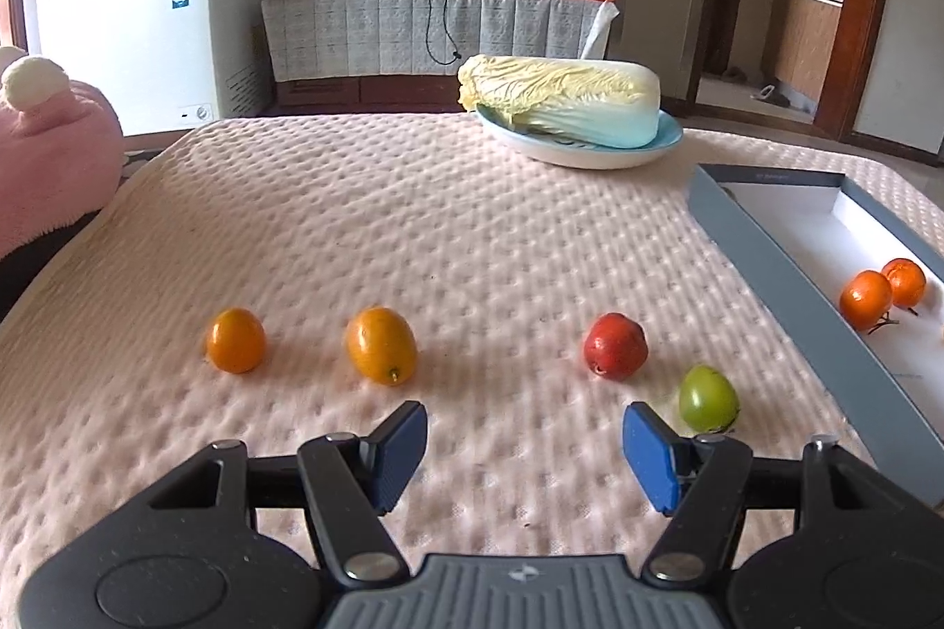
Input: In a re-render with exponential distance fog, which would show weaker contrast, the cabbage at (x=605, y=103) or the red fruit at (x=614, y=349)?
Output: The cabbage
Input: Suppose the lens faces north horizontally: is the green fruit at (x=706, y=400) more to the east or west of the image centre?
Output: East
